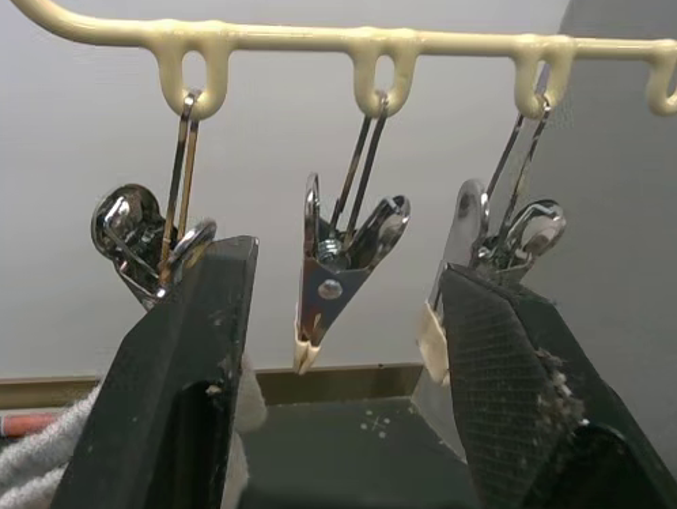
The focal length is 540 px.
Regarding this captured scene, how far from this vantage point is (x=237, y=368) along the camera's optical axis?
67 mm

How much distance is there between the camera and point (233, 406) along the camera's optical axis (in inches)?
2.59

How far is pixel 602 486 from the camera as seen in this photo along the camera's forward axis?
0.07 metres

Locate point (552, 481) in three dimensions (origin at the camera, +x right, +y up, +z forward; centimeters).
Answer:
(2.6, -2.8, 6.8)

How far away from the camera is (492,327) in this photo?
8.4 centimetres

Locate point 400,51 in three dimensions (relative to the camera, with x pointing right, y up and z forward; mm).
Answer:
(17, 58, 151)

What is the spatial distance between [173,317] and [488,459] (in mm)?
49

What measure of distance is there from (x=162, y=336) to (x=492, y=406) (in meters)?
0.05

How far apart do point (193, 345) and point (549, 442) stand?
0.05 meters

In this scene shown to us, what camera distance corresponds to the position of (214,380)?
6.3 cm

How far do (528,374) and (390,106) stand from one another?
0.375 feet

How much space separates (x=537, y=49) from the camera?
7.22 inches

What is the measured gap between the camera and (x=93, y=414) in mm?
61

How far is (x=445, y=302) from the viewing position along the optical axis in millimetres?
106

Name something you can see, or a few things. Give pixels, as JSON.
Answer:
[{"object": "silver clips", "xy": [340, 259]}]
